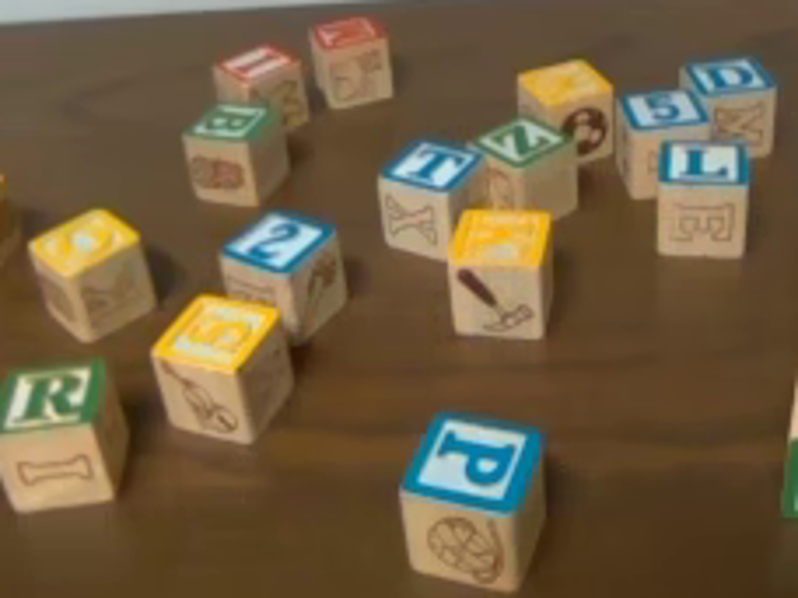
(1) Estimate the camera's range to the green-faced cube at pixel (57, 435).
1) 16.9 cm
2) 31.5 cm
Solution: 2)
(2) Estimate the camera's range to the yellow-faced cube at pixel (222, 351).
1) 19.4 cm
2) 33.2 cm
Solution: 2)
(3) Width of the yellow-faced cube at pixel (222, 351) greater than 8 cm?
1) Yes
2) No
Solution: 2)
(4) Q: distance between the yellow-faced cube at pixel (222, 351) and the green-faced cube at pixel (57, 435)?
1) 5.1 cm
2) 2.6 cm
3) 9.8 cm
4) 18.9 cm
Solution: 1)
